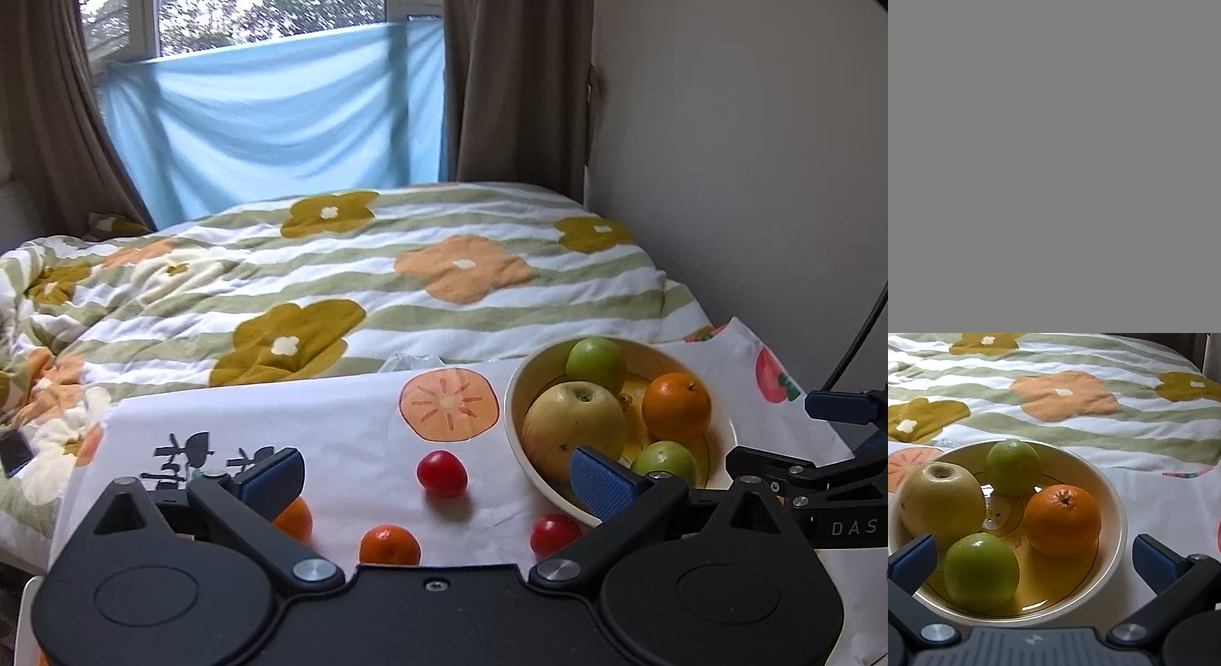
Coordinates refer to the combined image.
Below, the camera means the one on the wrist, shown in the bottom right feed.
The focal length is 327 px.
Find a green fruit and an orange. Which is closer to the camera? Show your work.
Green fruit: pixel (1014, 461), depth: about 29.4 cm
Orange: pixel (1063, 521), depth: about 23.5 cm
Compare the depths: 23.5 < 29.4
Closer to the camera: orange
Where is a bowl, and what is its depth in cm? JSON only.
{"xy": [1116, 511], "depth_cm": 26.3}
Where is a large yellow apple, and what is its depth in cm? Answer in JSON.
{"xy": [941, 505], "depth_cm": 23.6}
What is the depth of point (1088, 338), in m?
1.144
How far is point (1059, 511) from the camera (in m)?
0.237
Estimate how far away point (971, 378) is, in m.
0.923
